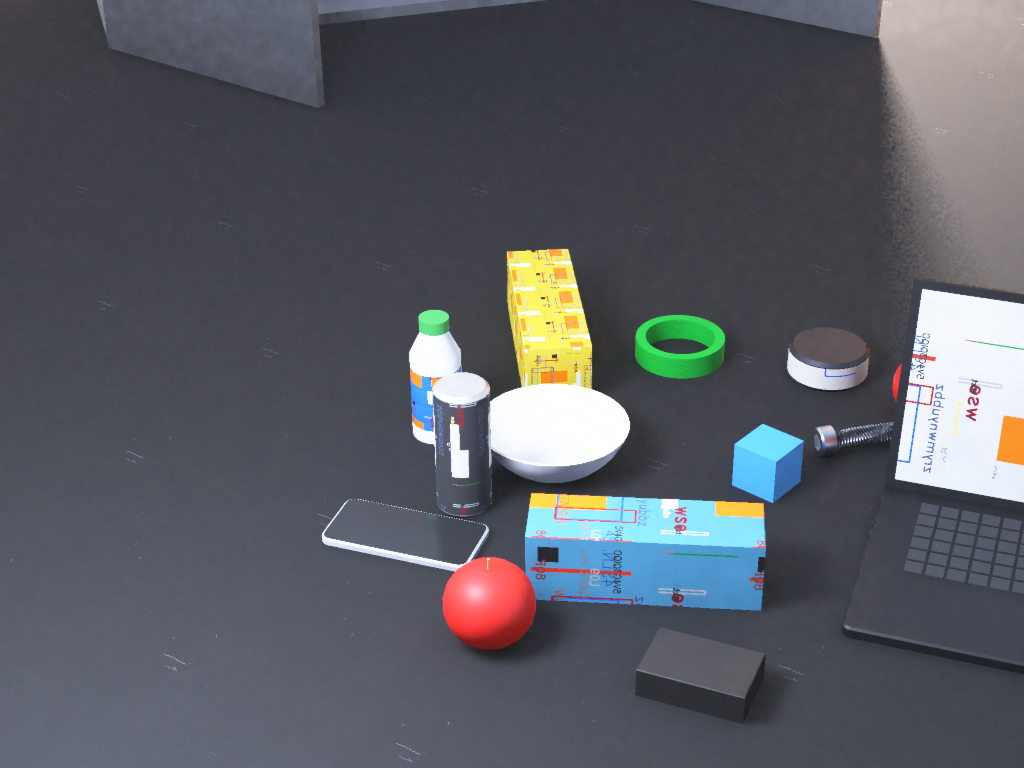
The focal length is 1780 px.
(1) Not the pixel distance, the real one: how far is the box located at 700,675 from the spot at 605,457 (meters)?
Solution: 0.31 m.
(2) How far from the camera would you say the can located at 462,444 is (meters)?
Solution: 1.65 m.
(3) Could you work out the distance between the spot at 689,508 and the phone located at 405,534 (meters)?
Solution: 0.27 m.
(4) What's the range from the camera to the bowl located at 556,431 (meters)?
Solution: 1.80 m.
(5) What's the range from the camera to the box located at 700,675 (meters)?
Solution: 1.45 m.
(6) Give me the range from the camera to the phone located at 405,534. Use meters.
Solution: 1.66 m.
